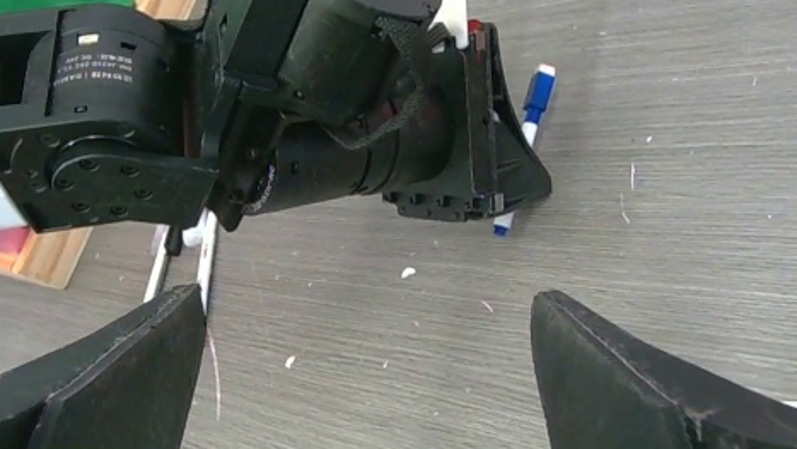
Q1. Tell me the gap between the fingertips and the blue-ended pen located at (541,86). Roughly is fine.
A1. 30 cm

